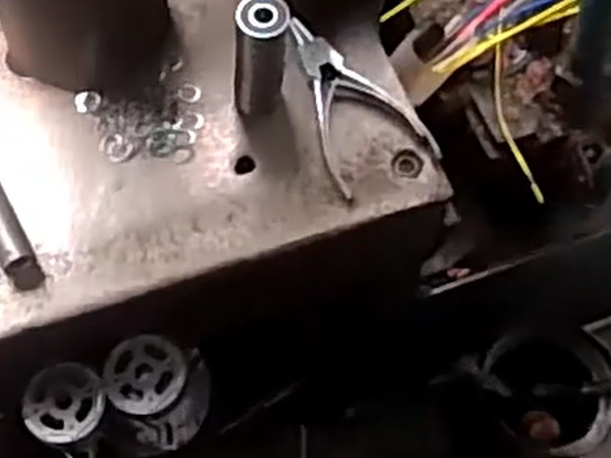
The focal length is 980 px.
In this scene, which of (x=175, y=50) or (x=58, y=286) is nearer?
(x=58, y=286)

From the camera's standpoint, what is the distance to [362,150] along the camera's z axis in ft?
2.09

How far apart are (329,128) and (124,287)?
17.1 cm

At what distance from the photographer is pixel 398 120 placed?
0.64 metres

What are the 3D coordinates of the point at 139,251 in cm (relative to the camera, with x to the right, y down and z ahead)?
(-10.1, 1.4, 59.5)

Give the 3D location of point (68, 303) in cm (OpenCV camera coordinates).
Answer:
(-14.1, 4.4, 57.9)

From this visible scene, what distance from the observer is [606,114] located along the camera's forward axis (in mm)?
766

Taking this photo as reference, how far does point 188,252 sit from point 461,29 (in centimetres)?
29.7

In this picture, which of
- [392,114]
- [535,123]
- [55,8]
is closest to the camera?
[55,8]

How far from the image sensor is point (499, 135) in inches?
29.37

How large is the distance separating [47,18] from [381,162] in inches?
8.97

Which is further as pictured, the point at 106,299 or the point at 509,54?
the point at 509,54

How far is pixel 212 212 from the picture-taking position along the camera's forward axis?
0.61 meters

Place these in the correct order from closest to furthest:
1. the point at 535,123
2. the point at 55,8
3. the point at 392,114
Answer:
the point at 55,8 → the point at 392,114 → the point at 535,123

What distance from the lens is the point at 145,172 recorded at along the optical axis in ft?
2.02

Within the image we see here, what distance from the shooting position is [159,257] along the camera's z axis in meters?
0.59

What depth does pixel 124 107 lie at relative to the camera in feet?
2.07

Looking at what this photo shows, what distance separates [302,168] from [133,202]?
10.8 cm

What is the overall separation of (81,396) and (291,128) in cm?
21.7

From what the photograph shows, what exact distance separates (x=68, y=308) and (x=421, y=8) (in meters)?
0.41

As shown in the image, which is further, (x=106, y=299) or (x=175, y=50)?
(x=175, y=50)

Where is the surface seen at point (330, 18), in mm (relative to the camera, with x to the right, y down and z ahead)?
(18, -146, 679)

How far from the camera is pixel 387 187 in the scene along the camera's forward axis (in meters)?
0.63
